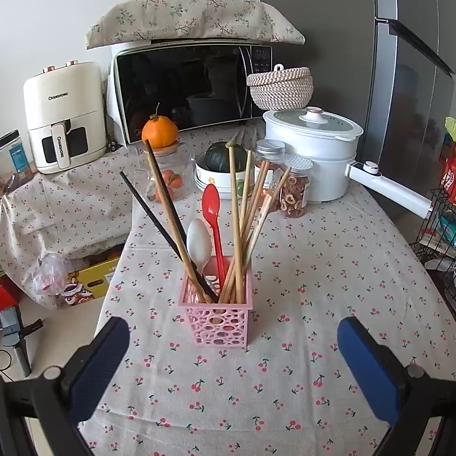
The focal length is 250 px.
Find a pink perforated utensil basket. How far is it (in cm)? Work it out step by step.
Location: (217, 324)
Endpoints: (185, 309), (252, 305)
Size in the image = √((252 - 185)² + (309 - 305)²) = 67 px
Real size ≈ 7.1 cm
Depth = focal length · real size / size in the image = 250 · 7.1 / 67 = 26.5 cm
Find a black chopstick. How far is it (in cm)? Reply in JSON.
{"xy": [208, 291], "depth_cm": 28.9}
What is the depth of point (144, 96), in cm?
49.8
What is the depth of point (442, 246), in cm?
45.4
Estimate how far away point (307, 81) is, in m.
0.485
